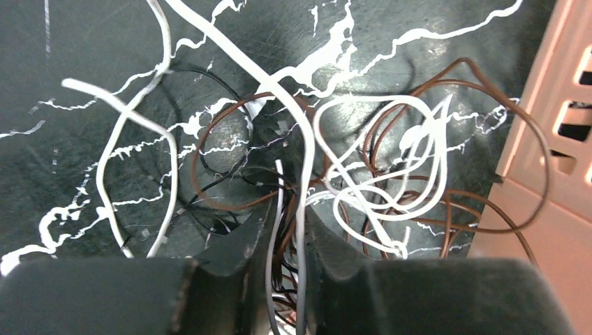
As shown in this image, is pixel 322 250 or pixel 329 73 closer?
pixel 322 250

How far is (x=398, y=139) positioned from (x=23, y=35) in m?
0.173

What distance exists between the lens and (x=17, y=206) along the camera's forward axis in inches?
6.12

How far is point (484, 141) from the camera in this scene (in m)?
0.148

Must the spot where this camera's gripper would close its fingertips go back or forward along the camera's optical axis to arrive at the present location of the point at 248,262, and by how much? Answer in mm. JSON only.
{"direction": "back", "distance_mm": 77}

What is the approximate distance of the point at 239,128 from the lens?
143 millimetres

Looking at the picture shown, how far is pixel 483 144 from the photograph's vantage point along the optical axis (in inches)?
5.86

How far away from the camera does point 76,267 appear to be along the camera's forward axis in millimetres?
33

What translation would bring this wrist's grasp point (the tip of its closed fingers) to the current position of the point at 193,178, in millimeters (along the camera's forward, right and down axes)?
(2, -46, -14)

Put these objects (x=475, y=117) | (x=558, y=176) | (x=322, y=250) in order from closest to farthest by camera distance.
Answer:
(x=322, y=250) → (x=558, y=176) → (x=475, y=117)

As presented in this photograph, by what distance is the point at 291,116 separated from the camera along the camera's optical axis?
0.142 meters

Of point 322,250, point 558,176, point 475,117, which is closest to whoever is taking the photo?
point 322,250

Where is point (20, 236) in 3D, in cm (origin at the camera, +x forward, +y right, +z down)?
(16.2, -14.6, 3.6)

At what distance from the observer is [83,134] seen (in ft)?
0.468

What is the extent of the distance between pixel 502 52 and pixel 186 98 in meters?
0.144

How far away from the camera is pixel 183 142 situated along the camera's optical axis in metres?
0.145

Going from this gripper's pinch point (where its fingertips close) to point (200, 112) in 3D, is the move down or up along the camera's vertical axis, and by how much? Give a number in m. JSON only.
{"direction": "up", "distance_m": 0.045}

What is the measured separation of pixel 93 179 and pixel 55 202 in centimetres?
2.7

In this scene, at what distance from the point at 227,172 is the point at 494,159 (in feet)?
0.442

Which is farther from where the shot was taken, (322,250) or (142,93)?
(142,93)

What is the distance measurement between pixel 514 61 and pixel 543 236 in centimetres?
7.8

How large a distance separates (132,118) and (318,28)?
9.4 cm

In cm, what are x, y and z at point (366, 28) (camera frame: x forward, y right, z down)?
(12.9, 3.3, -6.1)

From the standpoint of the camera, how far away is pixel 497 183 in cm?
15.3

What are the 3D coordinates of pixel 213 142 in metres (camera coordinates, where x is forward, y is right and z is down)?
(0.145, -0.037, -0.013)

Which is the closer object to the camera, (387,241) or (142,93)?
(142,93)

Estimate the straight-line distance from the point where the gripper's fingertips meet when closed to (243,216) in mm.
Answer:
25
